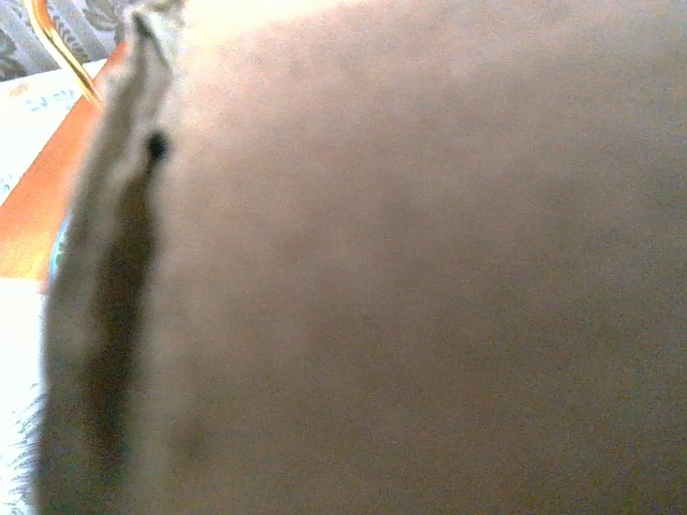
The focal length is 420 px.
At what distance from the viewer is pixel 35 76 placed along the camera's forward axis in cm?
36.3

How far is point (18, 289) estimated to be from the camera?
0.744 feet

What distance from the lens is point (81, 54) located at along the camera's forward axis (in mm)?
372

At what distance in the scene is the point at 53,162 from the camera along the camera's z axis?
26.3 centimetres

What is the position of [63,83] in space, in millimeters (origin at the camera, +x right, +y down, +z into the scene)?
(-239, -148, 349)

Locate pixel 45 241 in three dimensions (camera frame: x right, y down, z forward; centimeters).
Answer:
(-16.6, -0.9, 22.8)

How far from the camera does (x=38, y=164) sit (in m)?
0.265

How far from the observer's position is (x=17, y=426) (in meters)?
0.192

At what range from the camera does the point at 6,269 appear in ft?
0.727

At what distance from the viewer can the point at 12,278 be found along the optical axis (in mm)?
218

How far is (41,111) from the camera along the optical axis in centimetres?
33.2

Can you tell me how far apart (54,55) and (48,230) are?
3.65 inches

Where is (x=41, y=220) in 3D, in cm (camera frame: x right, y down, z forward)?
(-17.5, -2.2, 23.7)
